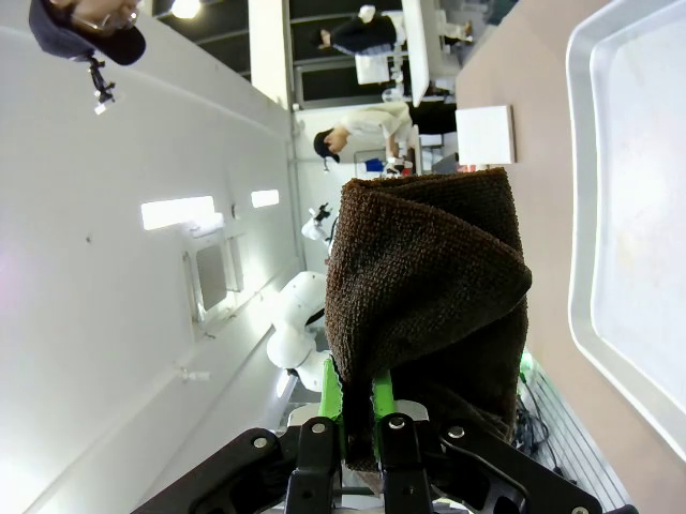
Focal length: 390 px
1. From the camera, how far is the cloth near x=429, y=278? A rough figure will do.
13 cm
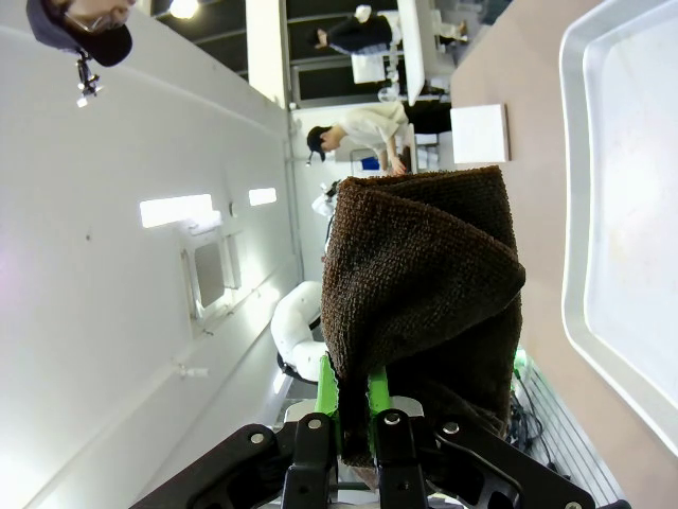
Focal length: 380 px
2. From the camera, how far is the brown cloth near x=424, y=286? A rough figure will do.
14 cm
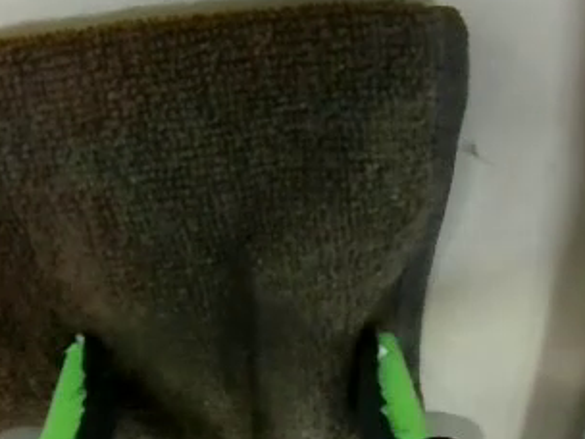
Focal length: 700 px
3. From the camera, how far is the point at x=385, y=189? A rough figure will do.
13 cm
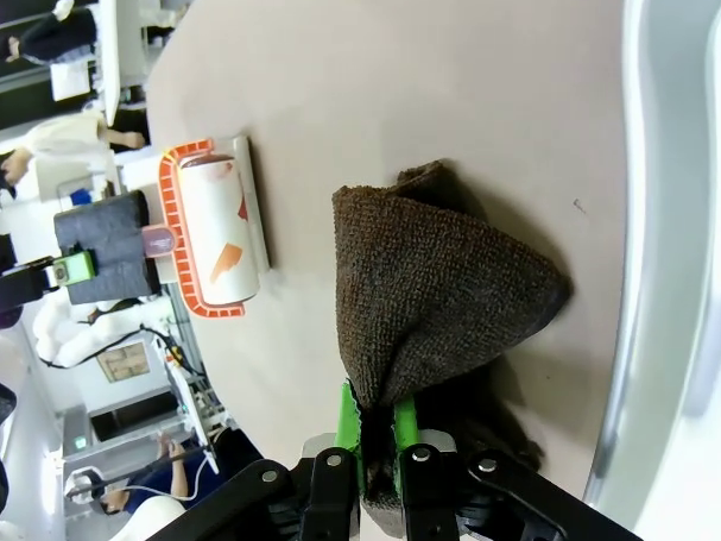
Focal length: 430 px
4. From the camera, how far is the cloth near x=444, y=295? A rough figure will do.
13 cm
